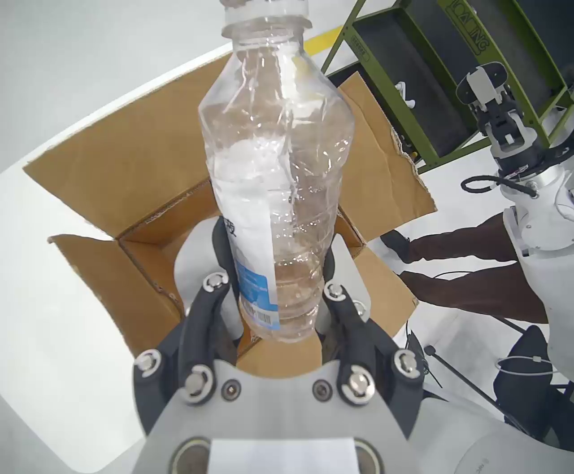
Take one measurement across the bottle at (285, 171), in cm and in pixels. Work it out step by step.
Physical size ~ 5.5 cm
Edges: (208, 171), (341, 171)
Size in the image = 341 - 208 = 133 px
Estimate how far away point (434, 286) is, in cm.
95.0
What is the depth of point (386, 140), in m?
0.299
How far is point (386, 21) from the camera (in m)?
0.843
